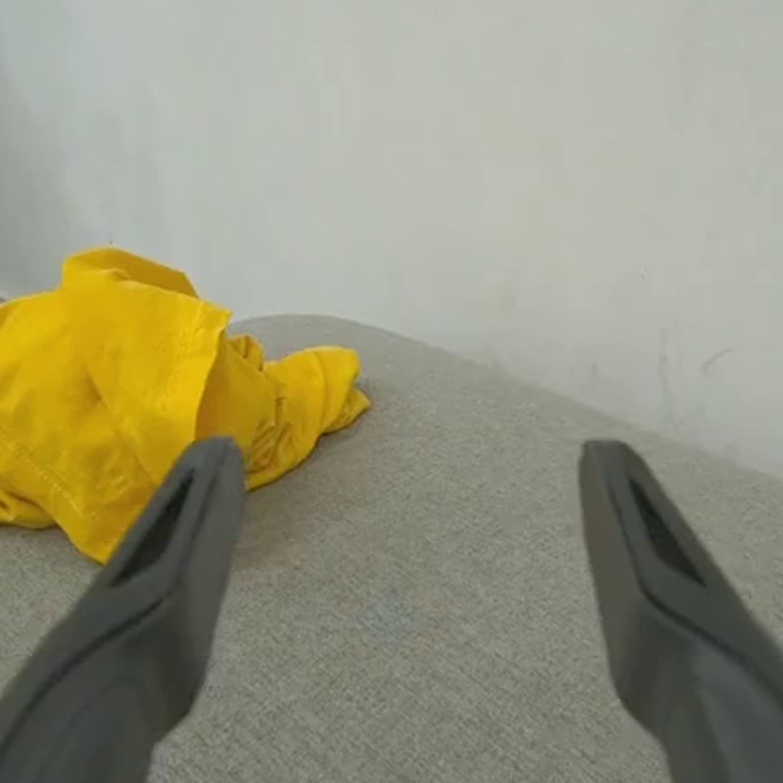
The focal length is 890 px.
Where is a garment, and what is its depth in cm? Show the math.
Location: (104, 375)
Edges: (86, 554), (200, 299)
Apparent size = sqrt((200 - 86)^2 + (554 - 299)^2) = 279 px
True size: about 11.6 cm
Distance = focal length * true size / apparent size = 890 * 11.6 / 279 = 37.0 cm
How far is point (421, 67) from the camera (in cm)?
69.8
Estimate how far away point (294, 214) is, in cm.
88.4
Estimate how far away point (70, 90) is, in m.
1.143
